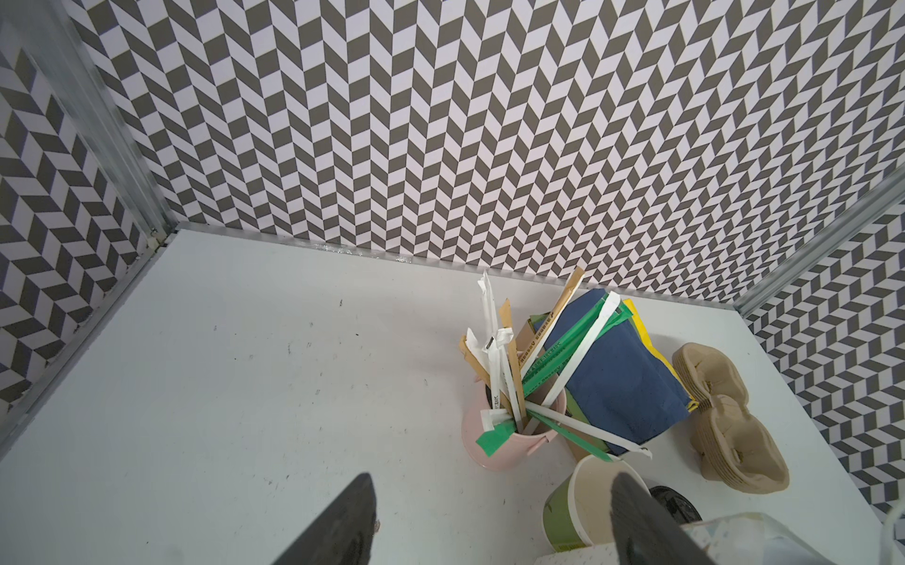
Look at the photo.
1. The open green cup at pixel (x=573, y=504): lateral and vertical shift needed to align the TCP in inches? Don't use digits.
right: four inches, down: nine inches
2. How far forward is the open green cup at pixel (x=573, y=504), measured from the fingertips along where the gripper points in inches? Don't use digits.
five inches
